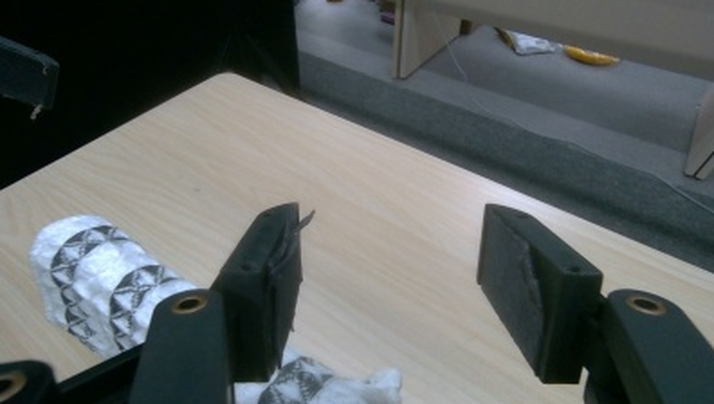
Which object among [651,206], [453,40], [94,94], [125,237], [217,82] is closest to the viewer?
[125,237]

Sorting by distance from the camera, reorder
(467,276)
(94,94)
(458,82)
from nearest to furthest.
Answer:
(467,276) < (94,94) < (458,82)

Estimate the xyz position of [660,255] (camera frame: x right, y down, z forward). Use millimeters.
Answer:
(293, 51, 377)

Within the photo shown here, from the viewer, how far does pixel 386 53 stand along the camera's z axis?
6.492ft

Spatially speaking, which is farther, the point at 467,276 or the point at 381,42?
the point at 381,42

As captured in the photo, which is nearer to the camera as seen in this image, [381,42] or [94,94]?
[94,94]

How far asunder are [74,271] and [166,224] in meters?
0.286

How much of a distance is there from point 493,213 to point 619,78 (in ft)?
7.055

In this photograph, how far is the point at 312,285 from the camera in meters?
0.359

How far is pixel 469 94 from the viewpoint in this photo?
170.9cm

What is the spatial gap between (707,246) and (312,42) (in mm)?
1855

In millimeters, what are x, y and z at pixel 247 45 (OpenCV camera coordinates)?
(-409, -585, 1468)

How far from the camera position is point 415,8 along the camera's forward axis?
159.4cm

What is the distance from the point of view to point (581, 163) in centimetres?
140.2

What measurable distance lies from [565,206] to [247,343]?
4.567ft

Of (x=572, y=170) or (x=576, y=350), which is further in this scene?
(x=572, y=170)

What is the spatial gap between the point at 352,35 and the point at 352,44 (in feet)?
0.353

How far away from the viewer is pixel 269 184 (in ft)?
1.474

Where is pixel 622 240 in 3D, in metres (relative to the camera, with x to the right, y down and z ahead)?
(0.265, 0.039, 0.390)

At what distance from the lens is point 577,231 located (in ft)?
1.305

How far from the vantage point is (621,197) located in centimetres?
128.9

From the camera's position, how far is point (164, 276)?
0.459ft

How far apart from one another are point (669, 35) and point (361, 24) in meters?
1.471
